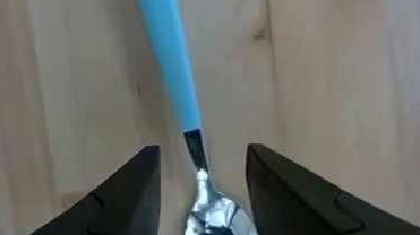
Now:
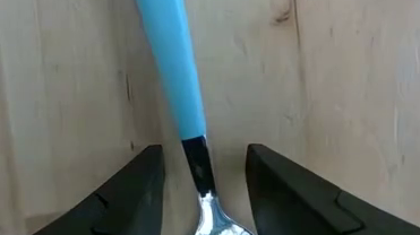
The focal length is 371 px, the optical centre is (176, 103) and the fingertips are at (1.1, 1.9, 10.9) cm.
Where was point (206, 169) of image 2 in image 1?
[201, 153]
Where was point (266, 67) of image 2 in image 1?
[247, 74]
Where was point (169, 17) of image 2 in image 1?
[172, 37]
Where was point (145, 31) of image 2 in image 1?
[151, 46]
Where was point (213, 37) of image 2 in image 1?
[206, 51]
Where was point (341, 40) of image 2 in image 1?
[306, 51]
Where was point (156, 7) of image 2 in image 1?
[163, 29]
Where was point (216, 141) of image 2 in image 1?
[210, 133]
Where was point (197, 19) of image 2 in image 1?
[193, 37]
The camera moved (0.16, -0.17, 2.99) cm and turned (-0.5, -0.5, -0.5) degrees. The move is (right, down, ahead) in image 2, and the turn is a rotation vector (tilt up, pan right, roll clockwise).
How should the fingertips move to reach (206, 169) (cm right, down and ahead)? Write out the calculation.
In image 1: (201, 153)
Lens distortion: small
Without the rotation = (201, 153) rotated by (0.5, 0.5, 0.5) degrees = (204, 150)
Disparity in y = 150 - 169 = -19 px
Pixels from centre = 150 - 103 = 47 px
Depth = (focal length * move down - pixels from centre * move ahead) / disparity = (371 * (-0.17) - 47 * 2.99) / (-19) = (-63.07 - 140.53) / (-19) = -203.6 / (-19) = 10.7 cm
Right of the camera = (x - centre x) * depth / focal length = (206 - 176) * 10.7 / 371 = 0.9 cm
Down from the camera = (y - centre y) * depth / focal length = (169 - 103) * 10.7 / 371 = 1.9 cm
Offset = (right, down, depth) - fingertips = (0.9, 1.9, 10.7) - (1.1, 1.9, 10.9) = (-0.2, 0.0, -0.2) cm
Is that point where the fingertips would close? yes
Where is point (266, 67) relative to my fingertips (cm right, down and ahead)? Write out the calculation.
In image 1: (247, 74)
Lens distortion: small, but the parallax is too slight for a reliable depth
Depth by eye ≈ 11.0 cm
Right of the camera = (x - centre x) * depth / focal length = (266 - 176) * 11.0 / 371 = 2.7 cm
Down from the camera = (y - centre y) * depth / focal length = (67 - 103) * 11.0 / 371 = -1.1 cm
Offset = (right, down, depth) - fingertips = (2.7, -1.1, 11.0) - (1.1, 1.9, 10.9) = (1.6, -3.0, 0.1) cm
Is that point where the fingertips would close? no
